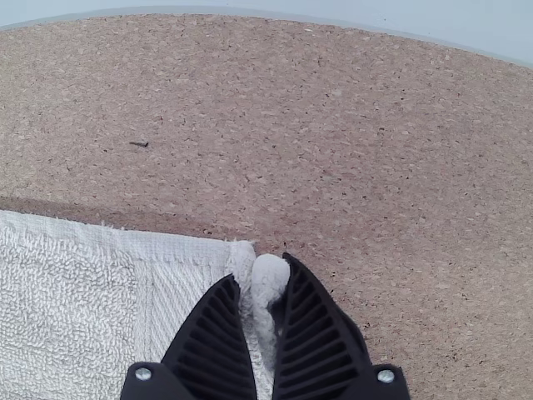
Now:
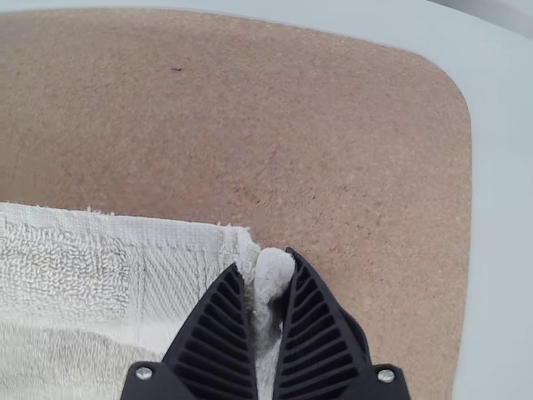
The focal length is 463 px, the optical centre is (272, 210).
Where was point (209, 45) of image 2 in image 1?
[192, 88]
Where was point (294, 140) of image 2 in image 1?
[370, 284]
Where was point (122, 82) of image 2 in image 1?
[45, 178]
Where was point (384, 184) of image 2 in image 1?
[511, 338]
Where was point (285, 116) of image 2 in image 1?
[351, 235]
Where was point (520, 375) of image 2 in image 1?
out of view
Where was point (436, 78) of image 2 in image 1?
out of view
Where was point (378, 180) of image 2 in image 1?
[503, 333]
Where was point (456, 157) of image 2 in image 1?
out of view
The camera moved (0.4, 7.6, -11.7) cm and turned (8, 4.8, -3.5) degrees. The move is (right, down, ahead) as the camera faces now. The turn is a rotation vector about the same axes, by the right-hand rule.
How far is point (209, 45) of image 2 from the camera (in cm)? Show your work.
Match in image 1: (192, 88)
Lens distortion: too large to triangulate
Estimated depth ≈ 24.9 cm
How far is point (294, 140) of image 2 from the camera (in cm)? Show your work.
Match in image 1: (370, 284)
Lens distortion: small
With the camera's turn undone = (370, 284) rotated by (-8, -4.8, 3.5) degrees = (326, 356)
Disparity in y = 356 − 140 = 216 px
Pixels from centre = 356 − 210 = 146 px
Depth = (focal length × move down − pixels from centre × move ahead) ÷ disparity = (463 × 7.6 − 146 × (-11.7)) ÷ 216 = (3518.8 − (-1708.2)) ÷ 216 = 5227 ÷ 216 = 24.2 cm
